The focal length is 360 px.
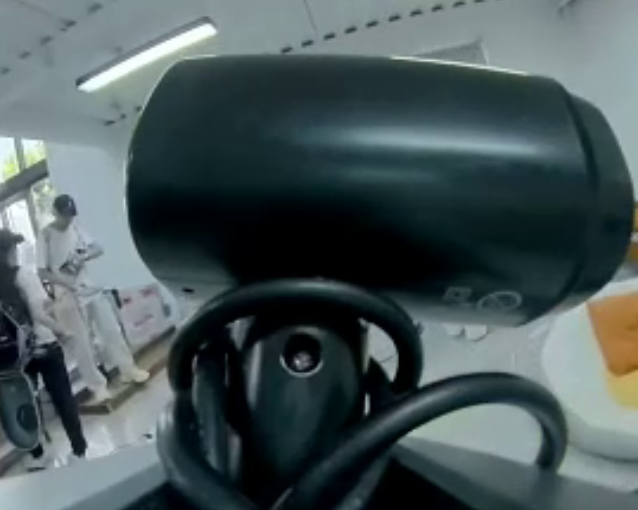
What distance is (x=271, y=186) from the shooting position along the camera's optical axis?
76 mm

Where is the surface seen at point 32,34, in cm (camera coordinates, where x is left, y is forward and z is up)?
(201.7, 188.1, 158.9)

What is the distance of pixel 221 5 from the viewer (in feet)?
8.031

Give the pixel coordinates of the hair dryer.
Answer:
[359,186]

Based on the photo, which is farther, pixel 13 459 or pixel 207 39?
pixel 207 39

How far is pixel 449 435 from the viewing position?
5.149ft

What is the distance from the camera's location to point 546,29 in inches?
130.35

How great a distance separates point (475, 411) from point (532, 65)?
374.0 cm

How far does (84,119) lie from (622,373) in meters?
5.278

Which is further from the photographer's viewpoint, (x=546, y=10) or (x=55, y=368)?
(x=546, y=10)

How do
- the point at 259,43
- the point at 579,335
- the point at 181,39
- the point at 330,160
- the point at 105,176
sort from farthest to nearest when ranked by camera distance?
1. the point at 105,176
2. the point at 259,43
3. the point at 181,39
4. the point at 579,335
5. the point at 330,160

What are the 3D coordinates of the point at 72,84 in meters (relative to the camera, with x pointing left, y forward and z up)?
(2.350, 2.832, 1.660)

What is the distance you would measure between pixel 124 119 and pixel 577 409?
17.472 feet

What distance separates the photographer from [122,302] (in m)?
3.965

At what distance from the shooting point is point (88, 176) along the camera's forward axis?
4446 mm

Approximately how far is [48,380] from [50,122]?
2.865m

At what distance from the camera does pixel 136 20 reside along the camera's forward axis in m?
2.189

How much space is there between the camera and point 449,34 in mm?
3516
